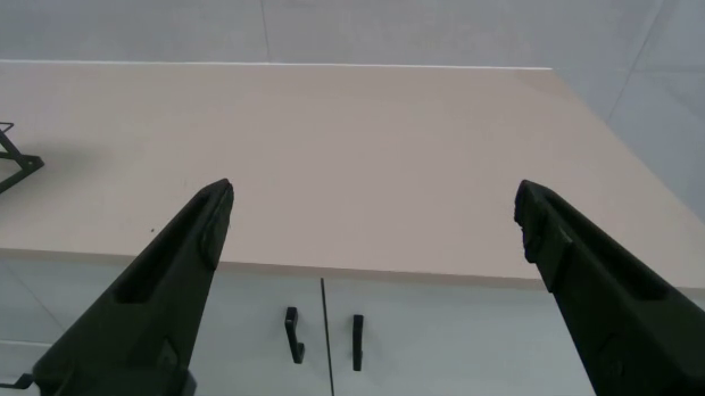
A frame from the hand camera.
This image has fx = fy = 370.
The distance from the camera to the point at <115, 68> is 75.5 cm.
Looking at the point at <65, 171> and the point at <55, 68>, what sits nearer the lens is the point at <65, 171>.
From the point at <243, 333> to the point at <699, 354> it is 51.4 cm.
Looking through the camera, the point at <243, 333> is about 50.5 cm away.
